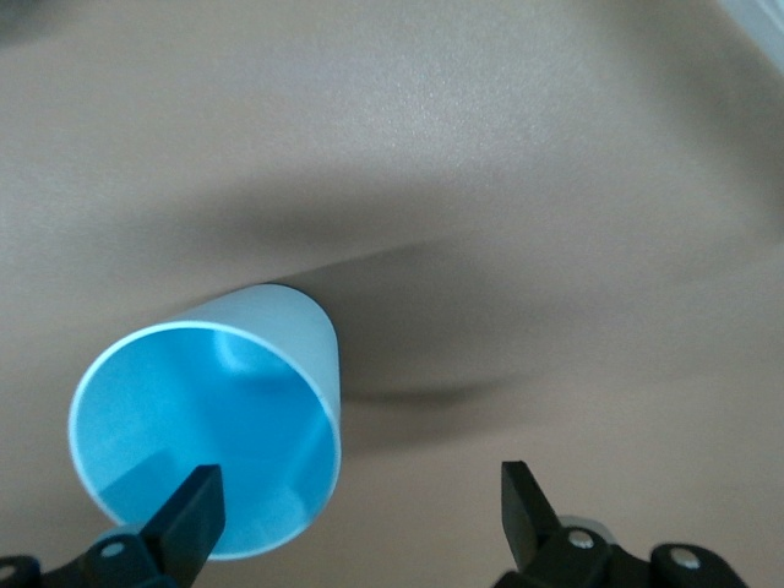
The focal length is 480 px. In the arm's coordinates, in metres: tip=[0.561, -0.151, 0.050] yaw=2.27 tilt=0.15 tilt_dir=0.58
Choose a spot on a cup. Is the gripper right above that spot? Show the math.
Cup: at (229, 385)
Spot straight below the gripper: (372, 391)
Gap right in the image ≈ -0.064 m
Gap up in the image ≈ 0.008 m
Image right, in the arm's axes = (cos(yaw), sin(yaw)) = (cos(2.27), sin(2.27)) = (-0.644, 0.765)
Image up, in the arm's axes = (-sin(yaw), cos(yaw)) = (-0.765, -0.644)
Move = gap right × image right + gap up × image up = -0.064 × (-0.644, 0.765) + 0.008 × (-0.765, -0.644) = (0.035, -0.054) m
Target = tip + move = (0.561, -0.151) + (0.035, -0.054) = (0.596, -0.205) m
Length of the move = √(0.035² + (-0.054)²) = 0.064 m
Lined up (within 0.02 m)? 0.064 ≥ 0.02, so no
